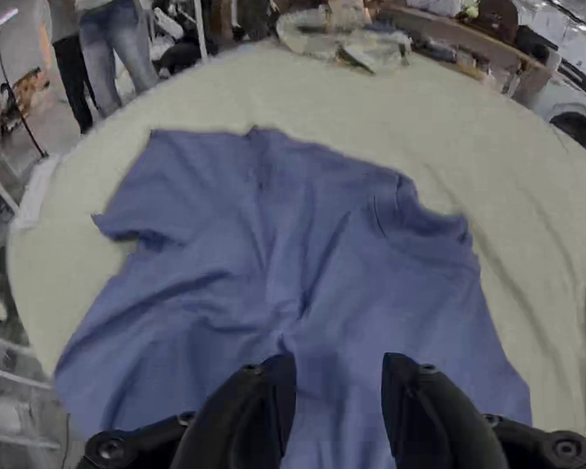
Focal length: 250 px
Tell me how far into the scene pixel column 389, row 305 sits, measured from the camera.
17.3 centimetres
At what distance from the camera does pixel column 322, row 107 appear?
34.2 centimetres
Which one is farther, camera-wise: pixel column 308, row 136 or pixel column 148, row 187?
Pixel column 308, row 136
